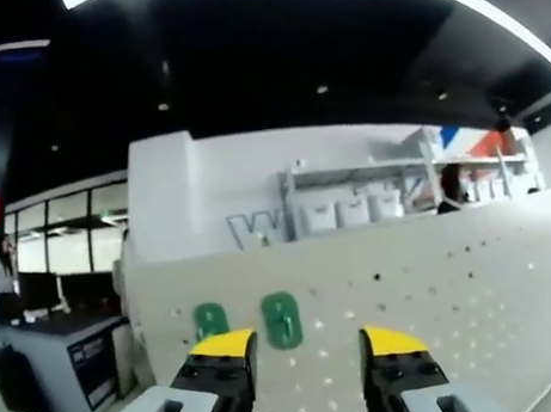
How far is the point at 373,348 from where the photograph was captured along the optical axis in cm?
8.4

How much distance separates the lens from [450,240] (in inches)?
7.40

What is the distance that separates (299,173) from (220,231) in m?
1.047

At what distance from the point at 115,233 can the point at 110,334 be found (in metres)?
1.783

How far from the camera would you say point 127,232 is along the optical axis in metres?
2.183

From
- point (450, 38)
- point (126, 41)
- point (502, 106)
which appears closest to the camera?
point (126, 41)

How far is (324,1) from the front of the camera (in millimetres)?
1406

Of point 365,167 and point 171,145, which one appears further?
point 171,145

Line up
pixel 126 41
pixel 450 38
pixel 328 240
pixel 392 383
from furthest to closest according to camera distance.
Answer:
pixel 450 38 → pixel 126 41 → pixel 328 240 → pixel 392 383

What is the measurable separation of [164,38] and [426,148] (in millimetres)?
2657

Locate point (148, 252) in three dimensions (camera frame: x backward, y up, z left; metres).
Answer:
(-2.288, -0.451, 1.276)

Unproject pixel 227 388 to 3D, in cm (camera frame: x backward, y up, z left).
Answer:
(-6.5, -5.8, 1.7)

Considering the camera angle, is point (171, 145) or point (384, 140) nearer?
point (171, 145)

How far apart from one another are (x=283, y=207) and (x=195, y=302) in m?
2.538

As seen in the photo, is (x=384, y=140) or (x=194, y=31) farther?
(x=384, y=140)

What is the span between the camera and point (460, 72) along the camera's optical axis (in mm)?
2007

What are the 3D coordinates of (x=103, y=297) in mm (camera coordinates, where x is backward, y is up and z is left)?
(-1903, -848, 1674)

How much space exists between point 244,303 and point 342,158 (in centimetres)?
286.3

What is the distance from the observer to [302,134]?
2.882 metres

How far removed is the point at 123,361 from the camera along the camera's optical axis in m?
1.616

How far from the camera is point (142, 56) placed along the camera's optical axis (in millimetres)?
1610

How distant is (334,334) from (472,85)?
3512mm

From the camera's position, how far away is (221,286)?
0.570 feet
